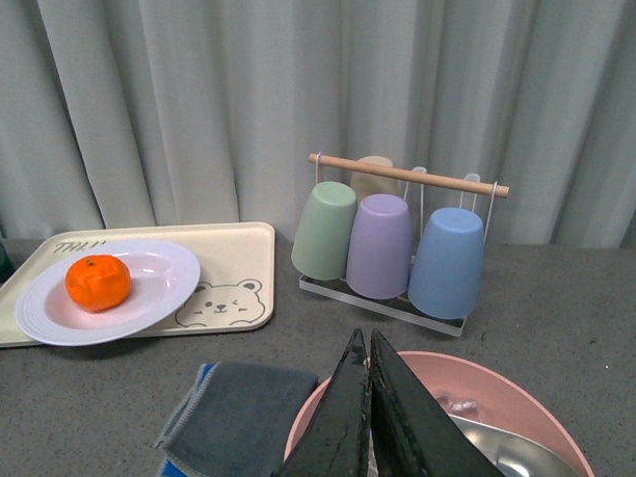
**Question:** Find the depth of the spot at (239, 138). Use metres. Leave out the unit.
**Answer:** 0.660

**Question:** The spot at (33, 302) vs the spot at (426, 228): how much deeper into the scene is the first? Use metres. Leave out the unit.
**Answer:** 0.074

**Question:** distance from the spot at (20, 257) to the spot at (426, 228)? Use metres. Leave out the unit.
**Answer:** 0.650

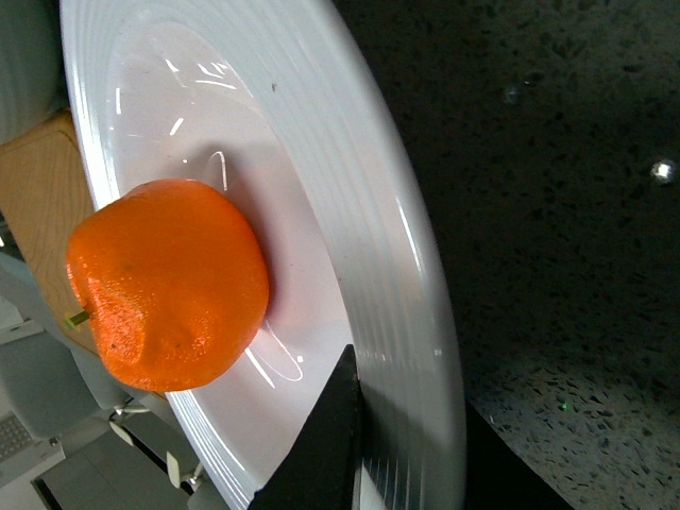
**Question:** Find the depth of the spot at (80, 255). Use metres. Leave out the unit.
**Answer:** 0.126

**Question:** The spot at (209, 198) vs the spot at (463, 294): how much deeper into the scene is the first? Use metres. Leave out the unit.
**Answer:** 0.025

**Question:** distance from the spot at (463, 294) to the spot at (344, 133)? Use metres. Leave out the unit.
**Answer:** 0.072

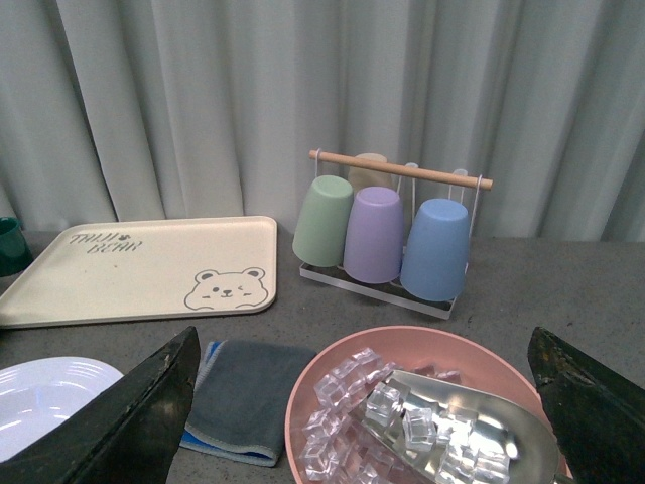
**Question:** Find the depth of the spot at (477, 172). Use metres. Leave out the unit.
**Answer:** 0.689

**Question:** The spot at (377, 131) vs the spot at (72, 434): how much deeper into the scene is the first? Use metres. Leave out the unit.
**Answer:** 0.589

**Question:** distance from the spot at (72, 434) to the spot at (413, 454)? Use metres. Leave out the unit.
**Answer:** 0.277

